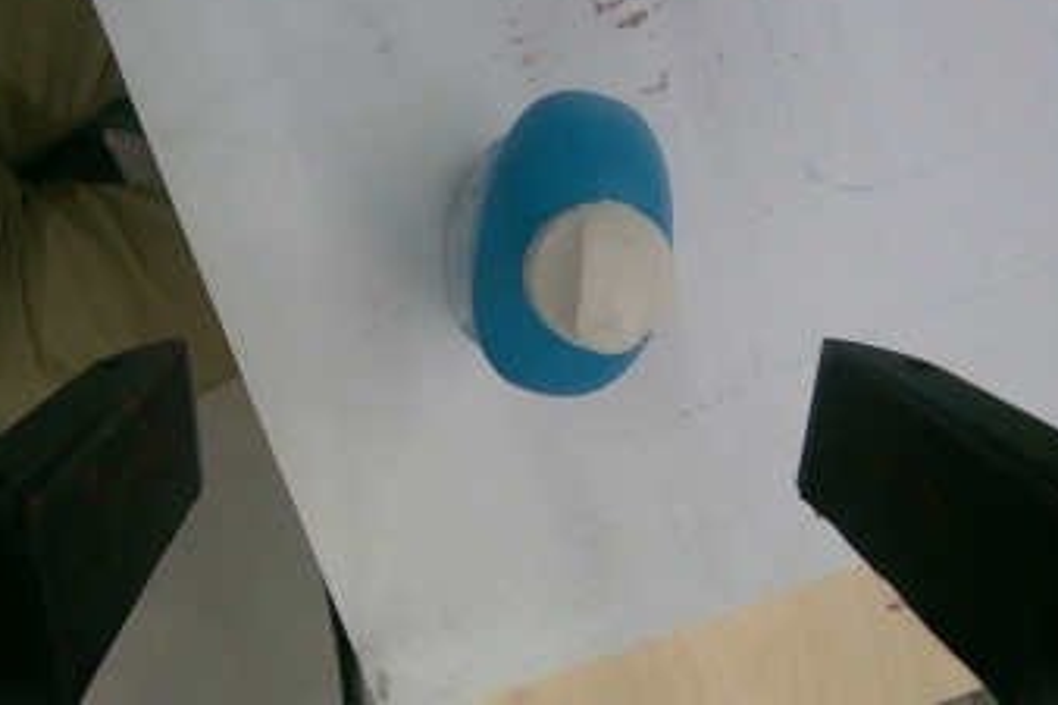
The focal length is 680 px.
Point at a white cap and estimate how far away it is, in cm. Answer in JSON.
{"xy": [599, 255], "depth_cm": 14.5}
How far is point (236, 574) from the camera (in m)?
1.071
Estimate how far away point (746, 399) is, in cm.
35.5
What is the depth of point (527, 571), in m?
0.362
